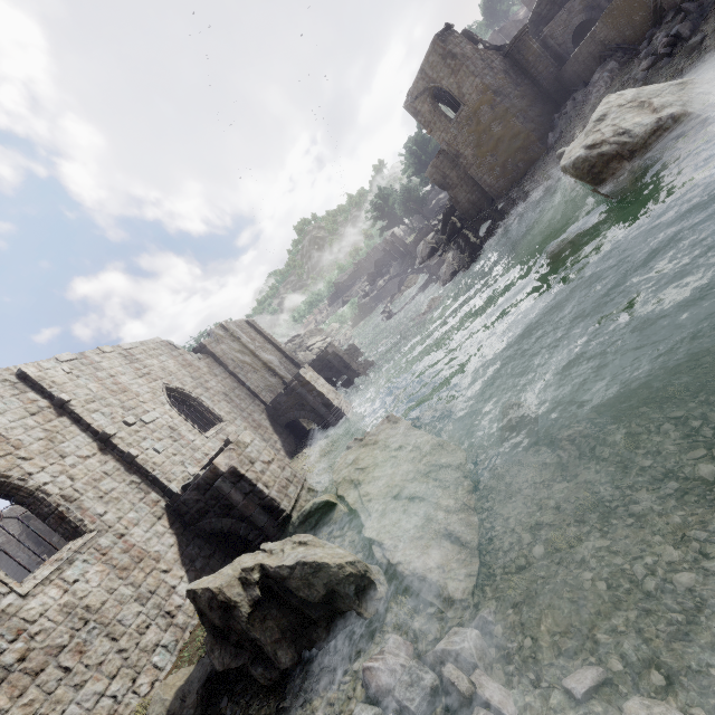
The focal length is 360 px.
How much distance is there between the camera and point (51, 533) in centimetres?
2534

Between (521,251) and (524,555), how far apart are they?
65.0ft

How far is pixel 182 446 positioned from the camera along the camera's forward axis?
14.5m

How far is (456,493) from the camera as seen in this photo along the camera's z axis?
7715 millimetres

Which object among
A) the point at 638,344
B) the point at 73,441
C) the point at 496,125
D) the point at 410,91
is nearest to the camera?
the point at 638,344

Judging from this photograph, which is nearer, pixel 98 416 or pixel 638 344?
pixel 638 344

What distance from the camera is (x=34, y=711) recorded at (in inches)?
265

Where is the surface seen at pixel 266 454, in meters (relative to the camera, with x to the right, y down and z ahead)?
(-3.28, 3.48, 12.88)

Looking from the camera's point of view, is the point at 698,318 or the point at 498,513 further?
the point at 698,318

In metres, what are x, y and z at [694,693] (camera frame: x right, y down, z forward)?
(3.21, 3.20, 3.41)

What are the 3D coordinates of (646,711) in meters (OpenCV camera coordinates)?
(2.77, 3.39, 3.43)

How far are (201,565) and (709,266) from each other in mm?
16016

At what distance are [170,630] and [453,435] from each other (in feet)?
29.8

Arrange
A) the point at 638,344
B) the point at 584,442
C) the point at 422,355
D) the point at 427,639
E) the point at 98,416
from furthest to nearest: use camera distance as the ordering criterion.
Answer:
the point at 422,355 > the point at 98,416 > the point at 638,344 > the point at 584,442 > the point at 427,639

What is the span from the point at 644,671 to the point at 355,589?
4158 mm

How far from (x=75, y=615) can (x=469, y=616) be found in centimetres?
882

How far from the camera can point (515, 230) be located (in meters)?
24.4

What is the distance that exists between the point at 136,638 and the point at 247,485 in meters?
4.27

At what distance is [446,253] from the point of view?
1489 inches

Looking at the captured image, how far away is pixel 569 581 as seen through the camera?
501 centimetres

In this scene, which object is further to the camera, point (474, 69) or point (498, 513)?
point (474, 69)

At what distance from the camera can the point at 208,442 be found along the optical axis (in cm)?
1577

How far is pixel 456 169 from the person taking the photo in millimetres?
33188
